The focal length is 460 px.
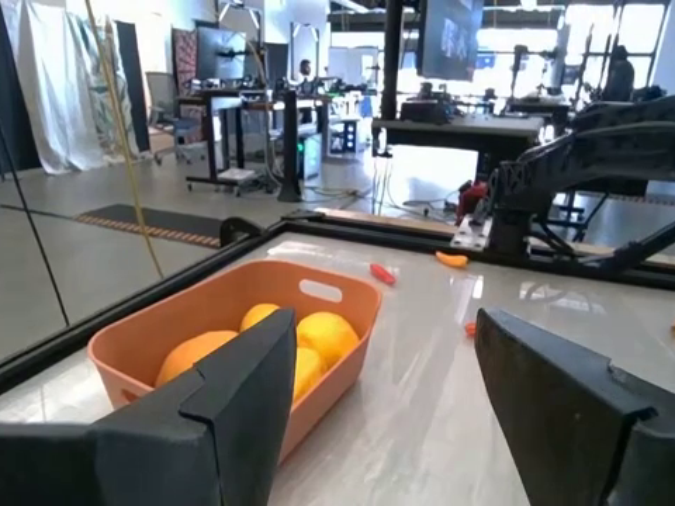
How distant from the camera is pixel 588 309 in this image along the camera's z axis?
0.541 m

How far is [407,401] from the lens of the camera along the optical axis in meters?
0.378

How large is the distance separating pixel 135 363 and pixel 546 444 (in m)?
0.326

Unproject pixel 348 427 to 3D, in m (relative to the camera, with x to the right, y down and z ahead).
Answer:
(0.008, 0.135, 0.349)

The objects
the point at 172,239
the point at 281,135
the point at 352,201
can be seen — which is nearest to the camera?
the point at 172,239

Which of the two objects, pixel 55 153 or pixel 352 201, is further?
pixel 55 153

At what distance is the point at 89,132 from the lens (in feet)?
17.241

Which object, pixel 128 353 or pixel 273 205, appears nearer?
pixel 128 353

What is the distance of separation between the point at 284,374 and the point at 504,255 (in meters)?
0.633

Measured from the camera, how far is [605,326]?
504mm

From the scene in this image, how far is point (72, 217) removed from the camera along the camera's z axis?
3774 mm

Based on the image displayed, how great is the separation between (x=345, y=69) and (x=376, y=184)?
4.249 feet

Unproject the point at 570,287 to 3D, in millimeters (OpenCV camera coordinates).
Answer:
(313, 46, 603)

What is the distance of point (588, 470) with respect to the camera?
64 mm

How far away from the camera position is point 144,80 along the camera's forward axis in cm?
508.5

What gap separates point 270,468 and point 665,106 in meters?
0.346

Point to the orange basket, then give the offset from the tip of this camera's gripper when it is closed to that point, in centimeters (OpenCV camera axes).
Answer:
(339, 364), offset (-1.0, 6.4, 23.1)

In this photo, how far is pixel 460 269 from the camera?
65.4cm
